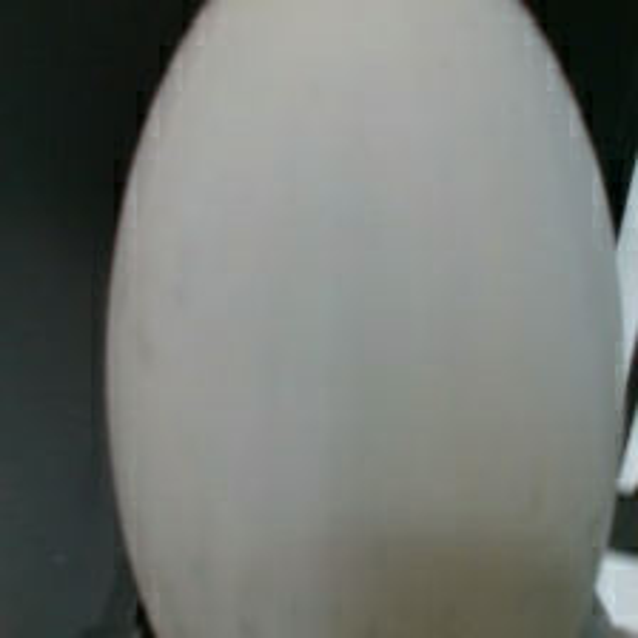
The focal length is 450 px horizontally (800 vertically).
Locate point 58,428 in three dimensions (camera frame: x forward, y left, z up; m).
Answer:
(0.106, 0.062, -0.015)

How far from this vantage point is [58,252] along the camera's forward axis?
3.93 inches

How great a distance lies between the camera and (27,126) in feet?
0.311

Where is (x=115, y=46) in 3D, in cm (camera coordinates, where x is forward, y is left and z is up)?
(9.3, 4.3, 3.1)

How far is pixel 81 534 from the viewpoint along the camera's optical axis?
0.111 meters

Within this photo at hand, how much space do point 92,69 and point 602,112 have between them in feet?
0.384

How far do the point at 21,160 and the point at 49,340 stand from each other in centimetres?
2.3

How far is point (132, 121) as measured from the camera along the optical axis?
0.316 ft

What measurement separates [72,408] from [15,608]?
0.035 meters

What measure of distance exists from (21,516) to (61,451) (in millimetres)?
14

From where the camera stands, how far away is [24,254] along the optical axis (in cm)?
9.9

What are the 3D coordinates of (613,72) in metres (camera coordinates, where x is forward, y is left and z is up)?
(0.108, -0.070, 0.033)

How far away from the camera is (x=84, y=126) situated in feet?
0.314

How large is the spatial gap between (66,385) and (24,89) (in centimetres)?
3.7

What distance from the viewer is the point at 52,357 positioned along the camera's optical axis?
0.103 metres

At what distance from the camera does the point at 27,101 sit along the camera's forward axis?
0.307 feet

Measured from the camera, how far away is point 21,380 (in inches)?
4.07

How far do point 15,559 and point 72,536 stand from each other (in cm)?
1.4

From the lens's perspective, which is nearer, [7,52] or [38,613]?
[7,52]
